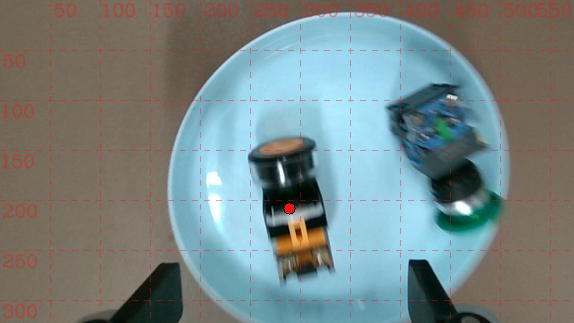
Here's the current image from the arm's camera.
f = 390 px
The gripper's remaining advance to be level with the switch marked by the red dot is 24 mm.
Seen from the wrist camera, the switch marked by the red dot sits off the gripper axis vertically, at 19 mm up.
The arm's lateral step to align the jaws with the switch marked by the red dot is 5 mm left.
